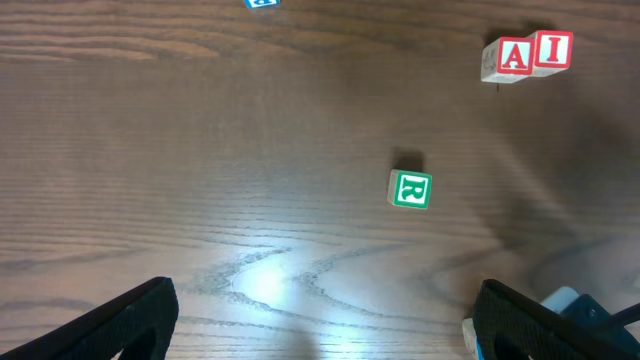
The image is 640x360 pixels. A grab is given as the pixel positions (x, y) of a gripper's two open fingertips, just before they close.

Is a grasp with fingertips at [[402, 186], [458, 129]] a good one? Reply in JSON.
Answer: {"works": false, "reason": "finger_hits_object"}

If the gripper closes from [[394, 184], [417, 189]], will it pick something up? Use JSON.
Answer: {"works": false, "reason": "too_narrow"}

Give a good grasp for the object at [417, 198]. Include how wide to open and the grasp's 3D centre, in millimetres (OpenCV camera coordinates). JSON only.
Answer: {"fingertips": [[377, 183], [434, 190]], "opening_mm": 52, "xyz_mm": [77, 6, 299]}

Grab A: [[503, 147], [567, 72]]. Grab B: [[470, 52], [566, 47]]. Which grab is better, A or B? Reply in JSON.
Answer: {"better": "B", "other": "slips"}

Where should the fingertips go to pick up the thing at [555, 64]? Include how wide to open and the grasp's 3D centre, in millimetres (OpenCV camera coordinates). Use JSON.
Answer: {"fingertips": [[514, 30], [520, 93]], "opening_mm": 55, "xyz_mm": [174, -106, 287]}

